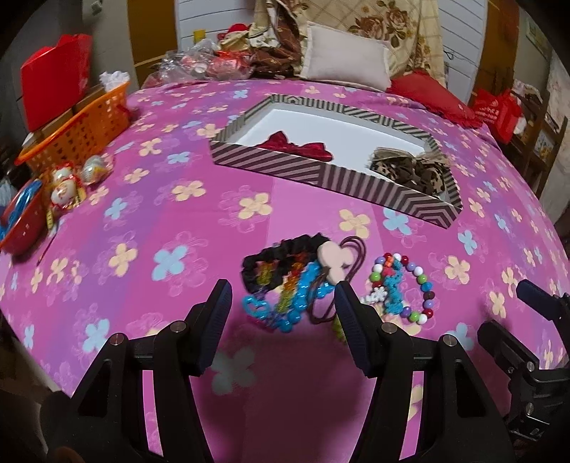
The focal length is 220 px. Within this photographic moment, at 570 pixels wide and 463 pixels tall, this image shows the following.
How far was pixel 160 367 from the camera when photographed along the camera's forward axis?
0.053m

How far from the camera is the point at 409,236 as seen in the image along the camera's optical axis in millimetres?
215

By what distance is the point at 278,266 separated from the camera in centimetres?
17.7

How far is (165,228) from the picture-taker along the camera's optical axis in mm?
214

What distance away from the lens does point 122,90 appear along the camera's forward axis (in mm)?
325

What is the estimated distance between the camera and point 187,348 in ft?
0.223

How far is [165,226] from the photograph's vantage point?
0.708ft

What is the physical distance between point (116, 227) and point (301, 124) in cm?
33.9

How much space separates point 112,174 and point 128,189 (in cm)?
7.8

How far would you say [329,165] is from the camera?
224 millimetres

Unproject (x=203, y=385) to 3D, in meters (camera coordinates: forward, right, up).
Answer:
(0.125, -0.058, -0.112)

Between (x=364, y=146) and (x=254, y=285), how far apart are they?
0.290 meters

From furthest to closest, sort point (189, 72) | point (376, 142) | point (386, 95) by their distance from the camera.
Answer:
point (189, 72) → point (386, 95) → point (376, 142)

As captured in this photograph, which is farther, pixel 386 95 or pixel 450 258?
pixel 386 95

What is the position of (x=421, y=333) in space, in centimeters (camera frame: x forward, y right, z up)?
(14.9, 12.3, -8.8)

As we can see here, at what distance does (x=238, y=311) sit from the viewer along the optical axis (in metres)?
0.164

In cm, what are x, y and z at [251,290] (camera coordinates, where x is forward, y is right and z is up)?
(16.8, -2.4, -4.5)

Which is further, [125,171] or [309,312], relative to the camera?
[125,171]

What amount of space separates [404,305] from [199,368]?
0.174 m

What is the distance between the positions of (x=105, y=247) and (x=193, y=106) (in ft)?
1.378

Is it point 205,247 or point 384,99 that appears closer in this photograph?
point 205,247

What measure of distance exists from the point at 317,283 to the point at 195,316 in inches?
4.04

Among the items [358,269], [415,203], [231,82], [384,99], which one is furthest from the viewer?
[231,82]
